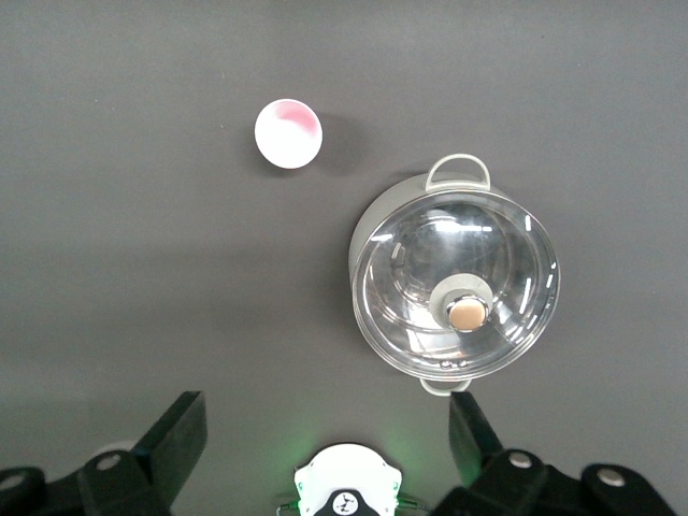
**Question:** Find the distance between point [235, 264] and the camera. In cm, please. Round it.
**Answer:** ~61 cm

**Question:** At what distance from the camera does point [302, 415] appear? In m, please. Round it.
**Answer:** ~0.70 m

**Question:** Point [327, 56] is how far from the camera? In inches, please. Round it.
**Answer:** ~21 in

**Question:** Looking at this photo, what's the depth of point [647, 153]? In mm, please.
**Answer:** ~557 mm

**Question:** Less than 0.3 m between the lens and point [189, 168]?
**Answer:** no

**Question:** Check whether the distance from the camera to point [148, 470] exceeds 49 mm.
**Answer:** yes

